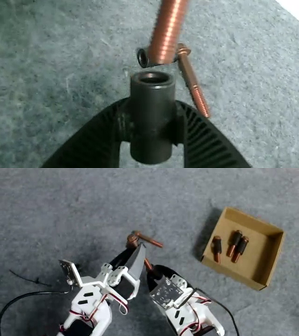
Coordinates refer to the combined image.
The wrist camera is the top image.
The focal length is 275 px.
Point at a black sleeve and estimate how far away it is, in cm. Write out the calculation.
Pixel: (151, 121)
Opposite edges: (147, 71), (147, 163)
Span in pixels = 163 - 71 = 92 px
Actual span ≈ 3.9 cm
Depth = focal length × actual span / span in pixels = 275 × 3.9 / 92 = 11.7 cm
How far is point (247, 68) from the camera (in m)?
0.31
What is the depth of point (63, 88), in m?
0.20
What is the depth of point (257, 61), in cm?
32.9
